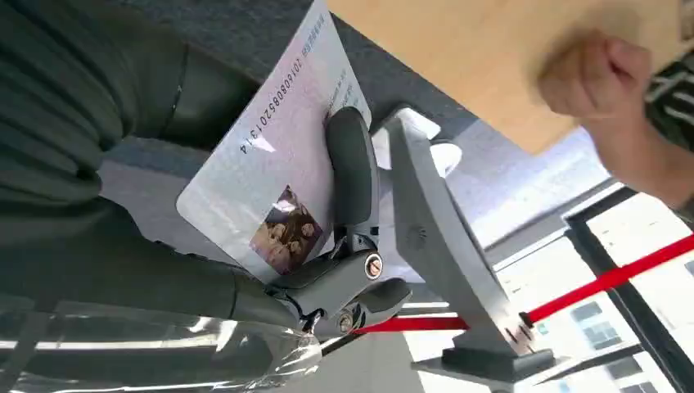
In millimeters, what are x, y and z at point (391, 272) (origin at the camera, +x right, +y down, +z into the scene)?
(392, 653, 3159)

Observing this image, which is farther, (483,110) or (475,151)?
(475,151)

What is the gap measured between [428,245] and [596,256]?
7.963ft

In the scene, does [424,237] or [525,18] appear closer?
[525,18]

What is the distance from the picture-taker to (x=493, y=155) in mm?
1953

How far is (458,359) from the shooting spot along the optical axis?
107.8 centimetres

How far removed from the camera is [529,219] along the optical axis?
2.991 m

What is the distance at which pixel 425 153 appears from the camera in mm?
1489

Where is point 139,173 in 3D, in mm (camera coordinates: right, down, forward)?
(-823, -99, 1392)

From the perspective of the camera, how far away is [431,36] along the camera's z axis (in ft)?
1.037

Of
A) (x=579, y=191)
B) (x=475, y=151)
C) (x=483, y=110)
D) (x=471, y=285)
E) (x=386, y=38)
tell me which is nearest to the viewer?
(x=386, y=38)

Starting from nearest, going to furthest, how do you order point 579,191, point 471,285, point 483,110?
1. point 483,110
2. point 471,285
3. point 579,191

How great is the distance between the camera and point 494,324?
3.333ft

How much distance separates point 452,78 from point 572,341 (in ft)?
10.815

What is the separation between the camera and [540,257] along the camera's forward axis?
3.178 m

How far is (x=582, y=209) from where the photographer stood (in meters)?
2.962

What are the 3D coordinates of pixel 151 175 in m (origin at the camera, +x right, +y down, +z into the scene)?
(-0.790, -0.094, 1.421)

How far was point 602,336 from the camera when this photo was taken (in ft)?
8.863

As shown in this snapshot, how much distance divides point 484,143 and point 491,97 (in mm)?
1534

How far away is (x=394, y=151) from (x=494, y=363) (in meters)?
0.837

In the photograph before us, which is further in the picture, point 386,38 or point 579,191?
point 579,191

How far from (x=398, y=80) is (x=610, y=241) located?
2.587m

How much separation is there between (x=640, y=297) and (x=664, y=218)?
2.056 feet
